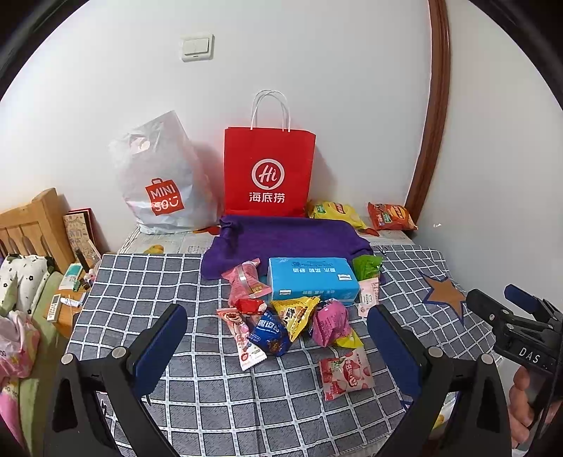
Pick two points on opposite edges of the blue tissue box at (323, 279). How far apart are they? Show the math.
Real size ≈ 16.1 cm
Edges: (267, 276), (357, 282)
Apparent size = √((357 − 267)² + (282 − 276)²) = 90 px
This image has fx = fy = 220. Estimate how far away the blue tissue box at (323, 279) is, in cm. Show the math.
Depth = focal length × real size / apparent size = 220 × 16.1 / 90 = 39.4 cm
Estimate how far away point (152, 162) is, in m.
0.412
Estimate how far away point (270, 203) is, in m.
0.583
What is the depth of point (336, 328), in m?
0.283
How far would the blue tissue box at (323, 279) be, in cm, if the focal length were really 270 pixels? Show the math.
Depth = focal length × real size / apparent size = 270 × 16.1 / 90 = 48.3 cm
